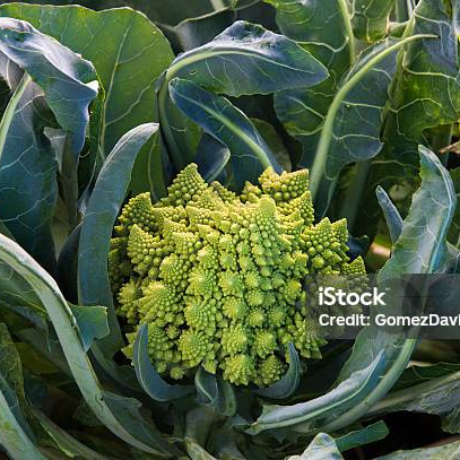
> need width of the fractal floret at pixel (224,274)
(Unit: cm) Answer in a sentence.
The span of the fractal floret at pixel (224,274) from edge to edge is 15.0 centimeters.
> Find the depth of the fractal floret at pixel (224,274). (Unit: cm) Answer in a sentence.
Seen from the camera, the fractal floret at pixel (224,274) lies at a depth of 80.6 centimeters.
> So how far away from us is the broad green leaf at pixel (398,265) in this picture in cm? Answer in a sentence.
The distance from the camera to the broad green leaf at pixel (398,265) is 77.4 centimeters.
